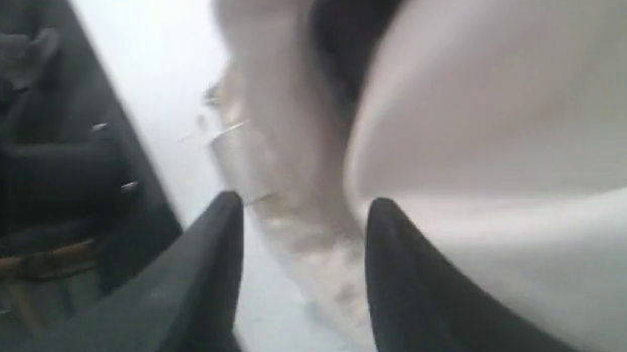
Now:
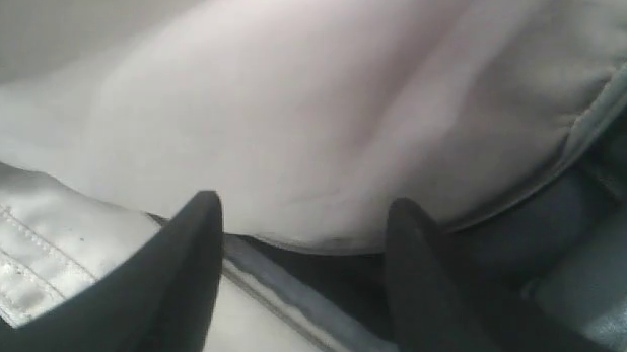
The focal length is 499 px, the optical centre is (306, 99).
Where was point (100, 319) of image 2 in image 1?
on the gripper
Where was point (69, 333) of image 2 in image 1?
on the gripper
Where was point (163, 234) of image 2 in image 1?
on the gripper
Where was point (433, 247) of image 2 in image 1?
on the gripper
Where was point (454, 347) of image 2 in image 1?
on the gripper
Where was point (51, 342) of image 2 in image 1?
on the gripper
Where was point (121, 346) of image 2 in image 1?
on the gripper
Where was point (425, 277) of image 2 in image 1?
on the gripper
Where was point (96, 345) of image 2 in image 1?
on the gripper
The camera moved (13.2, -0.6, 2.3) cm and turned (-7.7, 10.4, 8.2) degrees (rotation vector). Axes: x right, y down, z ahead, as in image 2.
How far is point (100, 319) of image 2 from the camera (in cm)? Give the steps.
In image 1: it moves with the camera, so can't triangulate
Depth by eye: about 6.7 cm
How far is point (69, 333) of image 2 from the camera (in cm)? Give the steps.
In image 1: it moves with the camera, so can't triangulate
Depth by eye: about 6.3 cm
